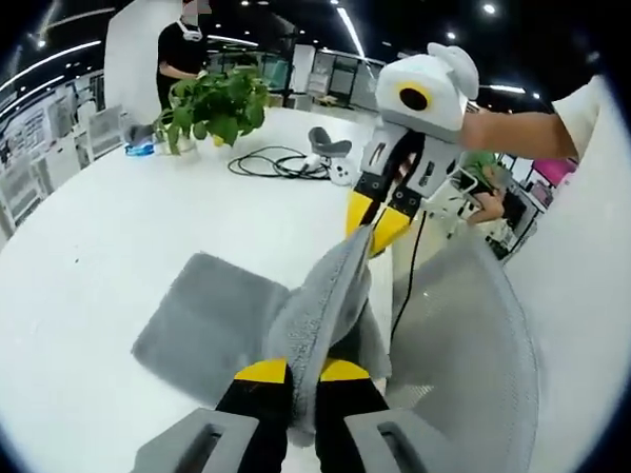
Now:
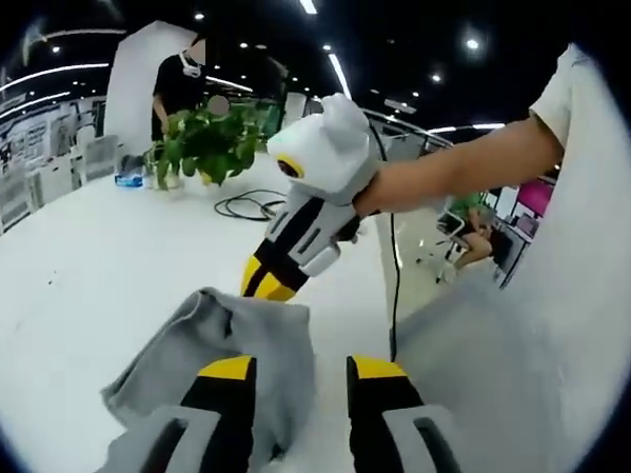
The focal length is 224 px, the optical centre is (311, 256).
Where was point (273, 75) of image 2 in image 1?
[278, 31]
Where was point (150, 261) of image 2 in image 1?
[170, 226]
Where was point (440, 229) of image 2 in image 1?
[454, 184]
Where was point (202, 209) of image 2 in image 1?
[216, 169]
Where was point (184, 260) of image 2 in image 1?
[203, 221]
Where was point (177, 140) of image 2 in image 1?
[186, 107]
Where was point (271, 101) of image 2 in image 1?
[277, 56]
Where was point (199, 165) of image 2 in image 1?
[210, 128]
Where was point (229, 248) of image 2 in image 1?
[245, 206]
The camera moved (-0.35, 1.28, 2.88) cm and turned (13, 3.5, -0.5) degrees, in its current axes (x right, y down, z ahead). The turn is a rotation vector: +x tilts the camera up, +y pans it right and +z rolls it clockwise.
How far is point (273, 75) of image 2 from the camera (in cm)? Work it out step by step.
In image 1: (278, 31)
Lens distortion: too large to triangulate
Depth by eye ≈ 140.8 cm
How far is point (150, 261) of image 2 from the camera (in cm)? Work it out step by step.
In image 1: (170, 226)
Lens distortion: too large to triangulate
Depth by eye ≈ 33.4 cm
